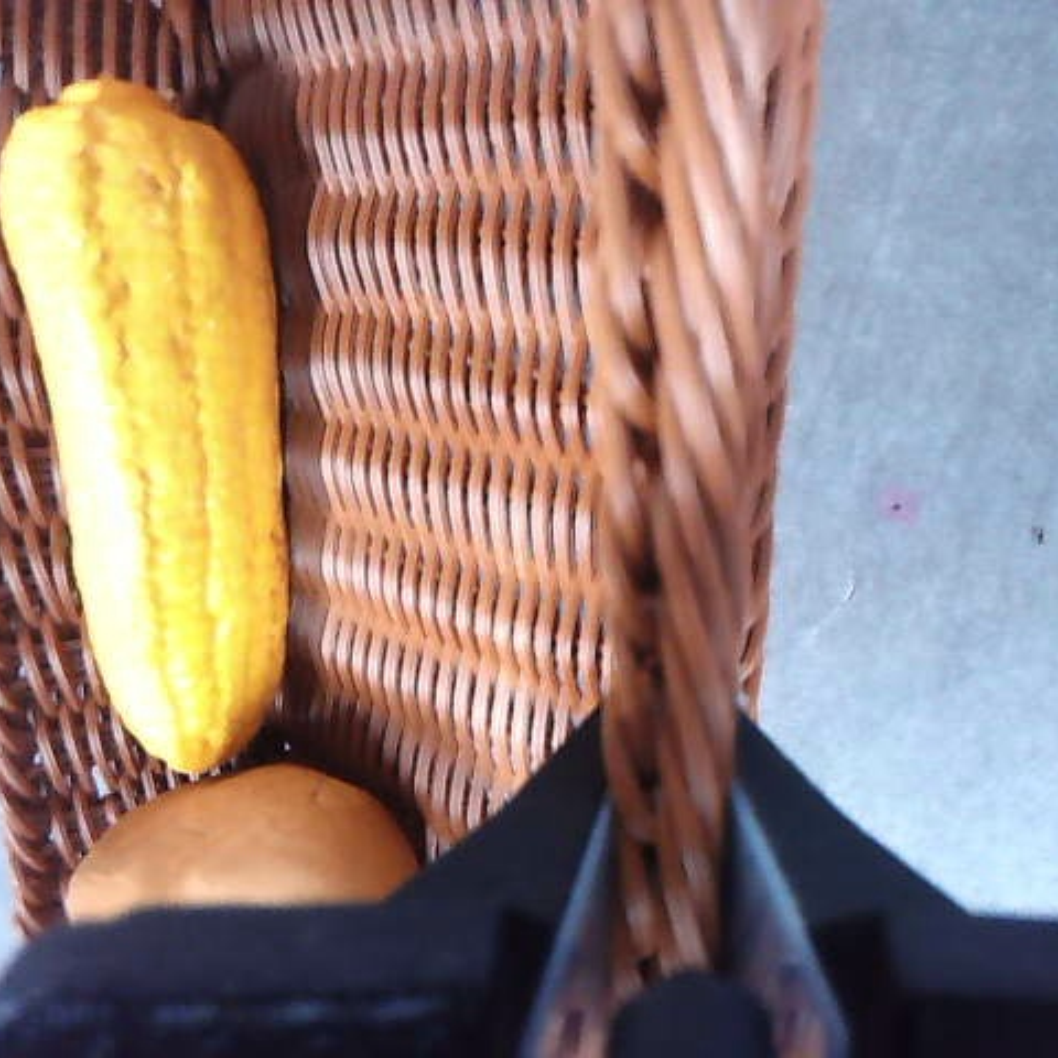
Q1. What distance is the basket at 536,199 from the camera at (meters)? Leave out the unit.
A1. 0.167

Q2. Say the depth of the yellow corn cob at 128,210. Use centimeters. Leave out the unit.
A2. 17.9

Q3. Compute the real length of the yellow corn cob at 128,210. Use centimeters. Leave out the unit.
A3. 13.4

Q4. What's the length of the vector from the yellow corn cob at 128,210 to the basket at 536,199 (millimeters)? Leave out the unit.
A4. 76

